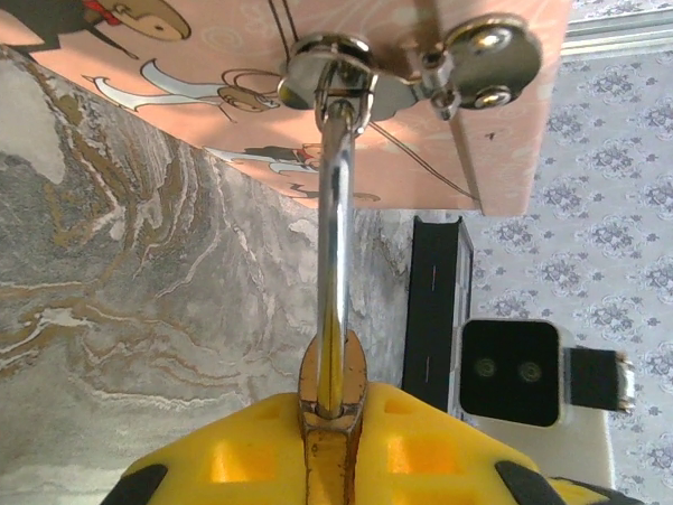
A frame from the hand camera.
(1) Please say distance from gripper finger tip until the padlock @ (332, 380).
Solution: About 27 mm
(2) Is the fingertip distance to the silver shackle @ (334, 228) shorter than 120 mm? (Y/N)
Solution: Y
